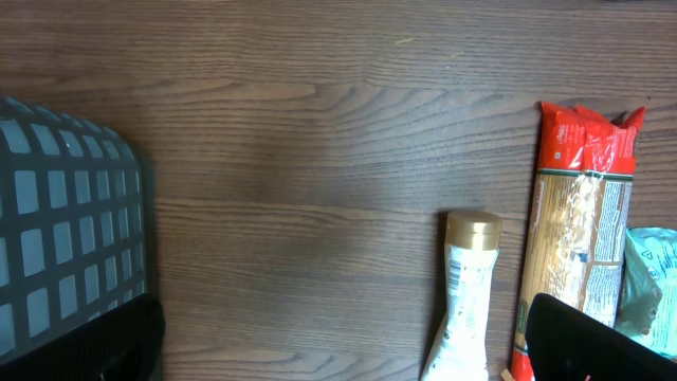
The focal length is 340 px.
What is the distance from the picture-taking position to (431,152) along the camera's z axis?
0.355 meters

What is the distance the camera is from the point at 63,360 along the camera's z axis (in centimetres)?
6.2

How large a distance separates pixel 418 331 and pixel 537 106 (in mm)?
267

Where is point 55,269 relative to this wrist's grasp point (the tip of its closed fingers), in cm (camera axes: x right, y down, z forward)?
(-18.4, 1.7, 12.6)

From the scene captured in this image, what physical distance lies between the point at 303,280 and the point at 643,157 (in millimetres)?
374

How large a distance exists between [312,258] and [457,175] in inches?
6.93

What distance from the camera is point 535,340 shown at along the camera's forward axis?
0.277 ft

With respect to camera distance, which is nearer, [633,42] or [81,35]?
[633,42]

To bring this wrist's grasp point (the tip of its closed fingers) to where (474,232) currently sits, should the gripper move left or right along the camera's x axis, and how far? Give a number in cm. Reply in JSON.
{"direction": "right", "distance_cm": 11.9}

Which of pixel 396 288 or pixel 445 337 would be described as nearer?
pixel 445 337

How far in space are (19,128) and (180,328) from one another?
26.1cm

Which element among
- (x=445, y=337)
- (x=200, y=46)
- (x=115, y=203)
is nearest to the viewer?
(x=115, y=203)

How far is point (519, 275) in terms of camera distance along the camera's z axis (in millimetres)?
361

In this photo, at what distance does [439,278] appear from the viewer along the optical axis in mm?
365

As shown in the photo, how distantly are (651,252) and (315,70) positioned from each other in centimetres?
37.7

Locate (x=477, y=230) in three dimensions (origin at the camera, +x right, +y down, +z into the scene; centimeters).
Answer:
(12.1, 3.4, 30.2)

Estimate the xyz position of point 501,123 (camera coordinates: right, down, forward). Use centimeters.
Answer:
(16.5, -7.0, 35.0)

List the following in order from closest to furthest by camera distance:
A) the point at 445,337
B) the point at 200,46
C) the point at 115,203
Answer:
the point at 115,203 → the point at 445,337 → the point at 200,46

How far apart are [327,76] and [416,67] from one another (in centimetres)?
9.1

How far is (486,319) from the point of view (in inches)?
12.63

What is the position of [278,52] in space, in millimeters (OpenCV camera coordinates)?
(-64, -144, 354)

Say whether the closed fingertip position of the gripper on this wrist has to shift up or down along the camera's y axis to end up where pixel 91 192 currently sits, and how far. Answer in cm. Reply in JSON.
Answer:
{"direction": "up", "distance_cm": 3.3}

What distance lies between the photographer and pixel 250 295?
376 millimetres

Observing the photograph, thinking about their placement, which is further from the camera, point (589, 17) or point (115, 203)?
point (589, 17)

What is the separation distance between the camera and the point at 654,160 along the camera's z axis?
13.60 inches

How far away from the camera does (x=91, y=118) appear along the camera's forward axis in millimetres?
368

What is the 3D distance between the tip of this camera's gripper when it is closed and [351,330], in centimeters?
30.3
